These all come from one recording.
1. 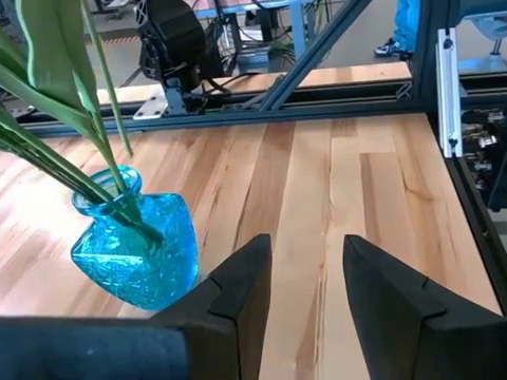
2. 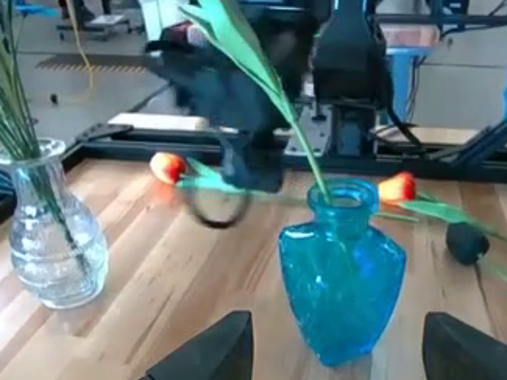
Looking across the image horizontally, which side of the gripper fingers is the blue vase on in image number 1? left
